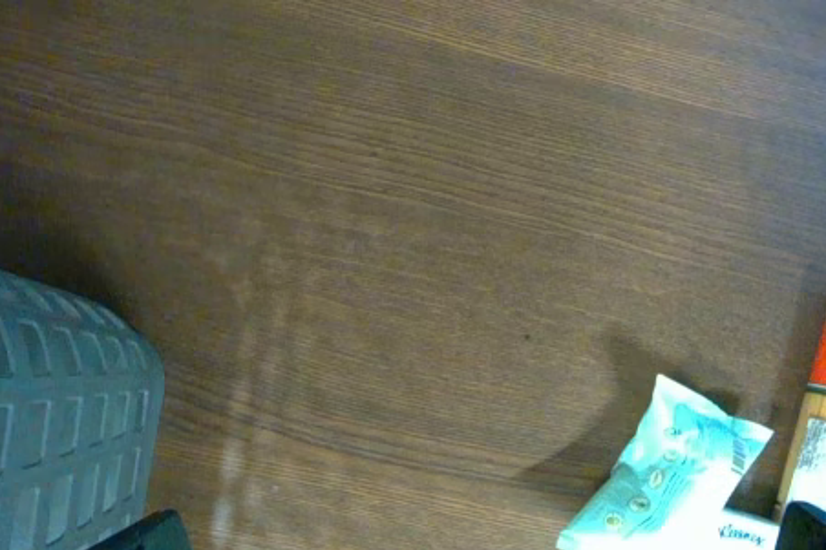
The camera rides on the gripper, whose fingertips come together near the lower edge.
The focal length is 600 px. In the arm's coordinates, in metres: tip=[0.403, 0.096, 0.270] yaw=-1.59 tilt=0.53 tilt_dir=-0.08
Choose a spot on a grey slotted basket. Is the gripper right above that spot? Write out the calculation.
Grey slotted basket: pixel (33, 380)
Where the gripper would land: (470, 415)
Offset right in the image ≈ -0.168 m
Offset up in the image ≈ 0.021 m
Image right, in the arm's axes = (cos(yaw), sin(yaw)) = (cos(-1.59), sin(-1.59)) = (-0.019, -1.000)
Image up, in the arm's axes = (-sin(yaw), cos(yaw)) = (1.000, -0.019)
Move = offset right × image right + offset up × image up = -0.168 × (-0.019, -1.000) + 0.021 × (1.000, -0.019) = (0.024, 0.168) m
Target = tip + move = (0.403, 0.096) + (0.024, 0.168) = (0.427, 0.264) m
Distance to move = √(0.024² + 0.168²) = 0.170 m
Lined up (within 0.02 m)? 0.170 ≥ 0.02, so no
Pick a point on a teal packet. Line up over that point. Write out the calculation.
Teal packet: pixel (642, 530)
Where the gripper would land: (470, 415)
Offset right in the image ≈ 0.098 m
Offset up in the image ≈ -0.061 m
Image right, in the arm's axes = (cos(yaw), sin(yaw)) = (cos(-1.59), sin(-1.59)) = (-0.019, -1.000)
Image up, in the arm's axes = (-sin(yaw), cos(yaw)) = (1.000, -0.019)
Move = offset right × image right + offset up × image up = 0.098 × (-0.019, -1.000) + (-0.061) × (1.000, -0.019) = (-0.063, -0.097) m
Target = tip + move = (0.403, 0.096) + (-0.063, -0.097) = (0.340, -0.001) m
Distance to move = √((-0.063)² + (-0.097)²) = 0.116 m
Lined up before moving (within 0.02 m)? 0.116 ≥ 0.02, so no
